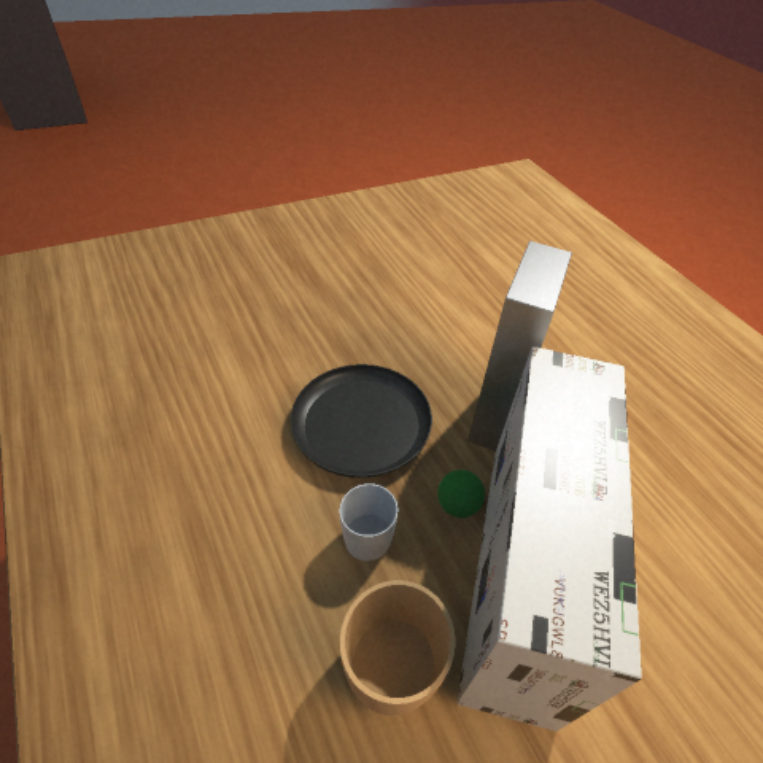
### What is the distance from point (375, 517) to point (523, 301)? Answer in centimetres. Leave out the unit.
24.2

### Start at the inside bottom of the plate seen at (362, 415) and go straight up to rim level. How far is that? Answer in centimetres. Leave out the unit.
1.4

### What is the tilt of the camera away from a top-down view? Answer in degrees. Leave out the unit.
42

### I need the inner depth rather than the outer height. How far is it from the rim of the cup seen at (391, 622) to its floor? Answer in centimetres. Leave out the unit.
6.7

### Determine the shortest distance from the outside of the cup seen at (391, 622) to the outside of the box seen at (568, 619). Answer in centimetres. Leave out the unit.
1.4

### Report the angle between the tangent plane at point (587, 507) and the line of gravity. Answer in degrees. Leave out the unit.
90

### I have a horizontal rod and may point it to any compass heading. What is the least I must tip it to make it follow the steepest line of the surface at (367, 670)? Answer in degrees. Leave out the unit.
0

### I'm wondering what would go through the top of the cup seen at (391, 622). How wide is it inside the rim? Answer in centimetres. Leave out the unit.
7.4

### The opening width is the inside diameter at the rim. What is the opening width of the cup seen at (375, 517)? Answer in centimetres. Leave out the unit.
4.7

